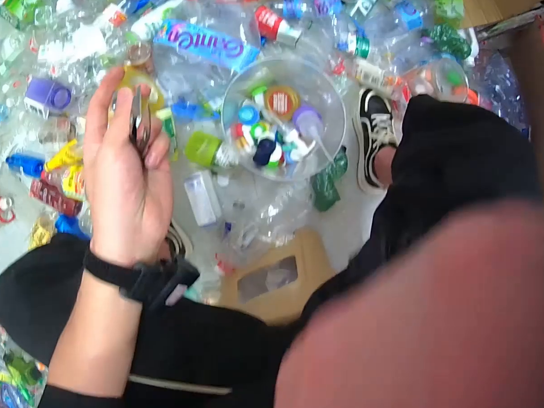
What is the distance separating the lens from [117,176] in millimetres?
177

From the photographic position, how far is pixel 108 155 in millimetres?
176

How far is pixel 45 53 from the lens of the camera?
1.413 ft

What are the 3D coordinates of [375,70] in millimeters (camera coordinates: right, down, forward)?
(270, -322, 592)

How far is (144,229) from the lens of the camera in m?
0.199

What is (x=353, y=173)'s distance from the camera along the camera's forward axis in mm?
709

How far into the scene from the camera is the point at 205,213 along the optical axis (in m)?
0.669

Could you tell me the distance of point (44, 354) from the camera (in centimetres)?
16.5

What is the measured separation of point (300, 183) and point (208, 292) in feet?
1.279

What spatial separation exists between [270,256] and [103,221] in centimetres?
56.0

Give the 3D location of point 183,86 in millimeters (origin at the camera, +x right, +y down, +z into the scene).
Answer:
(-210, -298, 621)

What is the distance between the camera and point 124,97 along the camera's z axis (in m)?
0.197

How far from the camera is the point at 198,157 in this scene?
0.638m

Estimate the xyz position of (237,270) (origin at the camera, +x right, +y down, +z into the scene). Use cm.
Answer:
(-8.9, 17.7, 71.4)
